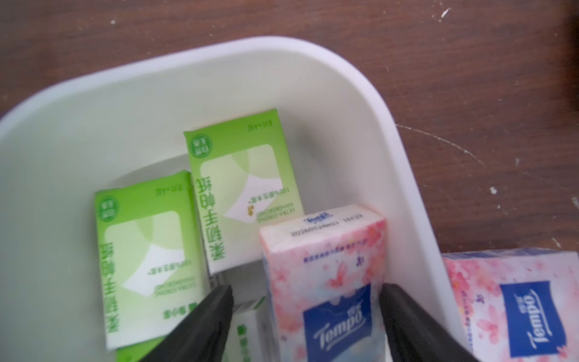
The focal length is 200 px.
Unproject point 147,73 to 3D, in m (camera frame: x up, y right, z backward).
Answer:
(0.041, -0.060, -0.083)

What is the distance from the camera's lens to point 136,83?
3.33 inches

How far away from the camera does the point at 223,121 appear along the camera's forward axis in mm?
120

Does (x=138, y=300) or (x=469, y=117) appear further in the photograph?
(x=469, y=117)

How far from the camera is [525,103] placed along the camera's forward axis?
154 mm

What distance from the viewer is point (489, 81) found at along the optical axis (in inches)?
6.23

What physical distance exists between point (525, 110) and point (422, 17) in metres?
0.10

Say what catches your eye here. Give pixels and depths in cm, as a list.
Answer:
- boxed pink packet [329, 269]: 8.2 cm

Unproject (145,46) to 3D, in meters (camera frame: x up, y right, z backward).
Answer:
(0.105, -0.123, -0.167)

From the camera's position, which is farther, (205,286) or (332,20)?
(332,20)

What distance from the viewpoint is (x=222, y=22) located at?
0.17 m

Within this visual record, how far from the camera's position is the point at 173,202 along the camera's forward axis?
0.11 m

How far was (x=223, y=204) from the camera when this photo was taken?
0.365 ft

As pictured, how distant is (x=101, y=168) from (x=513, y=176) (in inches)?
10.29

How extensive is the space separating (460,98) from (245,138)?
0.16 m

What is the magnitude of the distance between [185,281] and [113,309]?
3.7cm

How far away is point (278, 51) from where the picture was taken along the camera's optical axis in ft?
0.29

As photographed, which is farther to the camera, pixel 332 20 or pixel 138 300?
pixel 332 20
